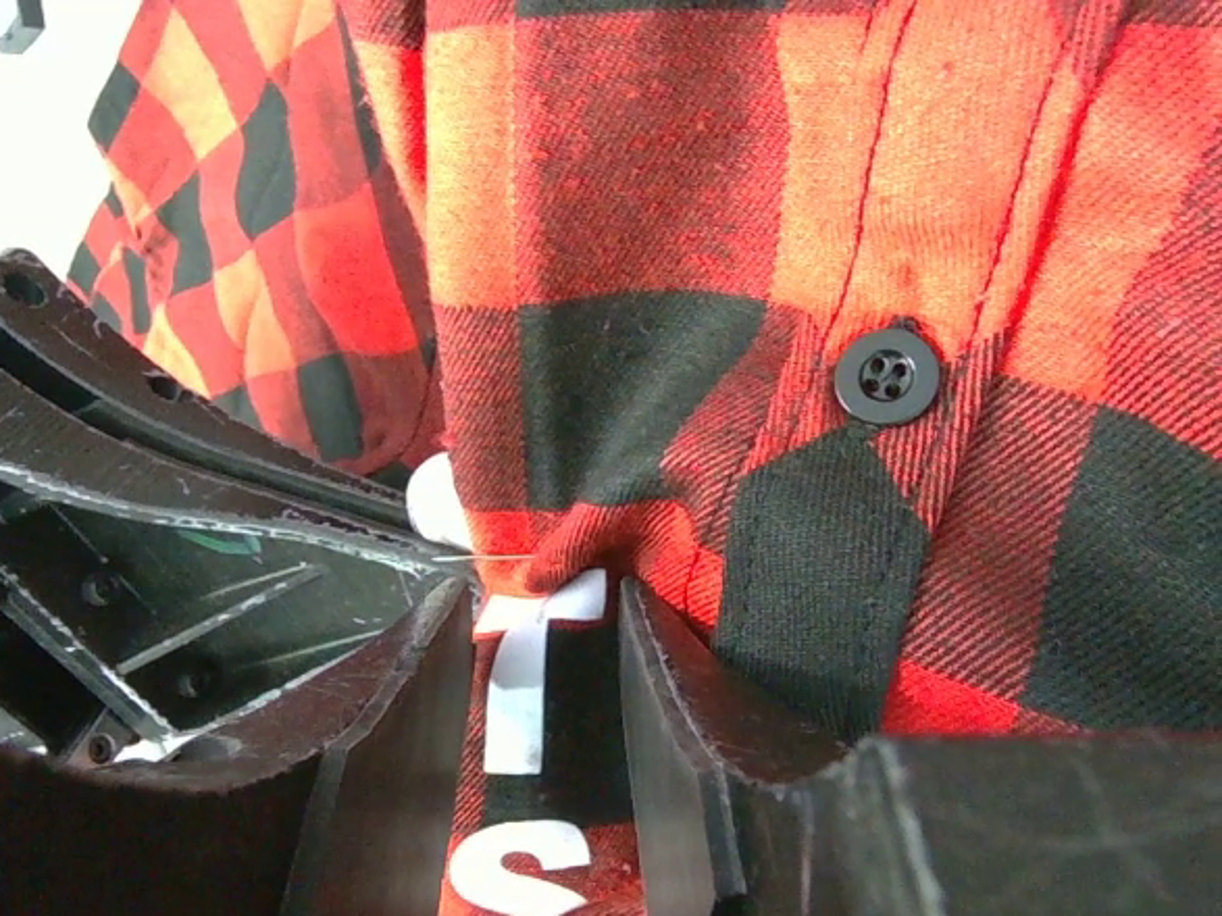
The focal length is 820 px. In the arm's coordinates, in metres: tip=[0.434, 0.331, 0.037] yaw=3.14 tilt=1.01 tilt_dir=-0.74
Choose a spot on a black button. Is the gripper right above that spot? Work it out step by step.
Black button: pixel (887, 377)
Spot straight below the gripper: (544, 596)
Gap right in the image ~ 0.056 m
Gap up in the image ~ 0.044 m
Image right, in the arm's axes = (cos(yaw), sin(yaw)) = (cos(3.14), sin(3.14)) = (-1.000, 0.002)
Image up, in the arm's axes = (-sin(yaw), cos(yaw)) = (-0.002, -1.000)
Move = gap right * image right + gap up * image up = 0.056 * (-1.000, 0.002) + 0.044 * (-0.002, -1.000) = (-0.056, -0.044) m
Target = tip + move = (0.434, 0.331) + (-0.056, -0.044) = (0.378, 0.287) m
Length of the move = sqrt((-0.056)**2 + (-0.044)**2) = 0.071 m
Lined up (within 0.02 m)? 0.071 >= 0.02, so no
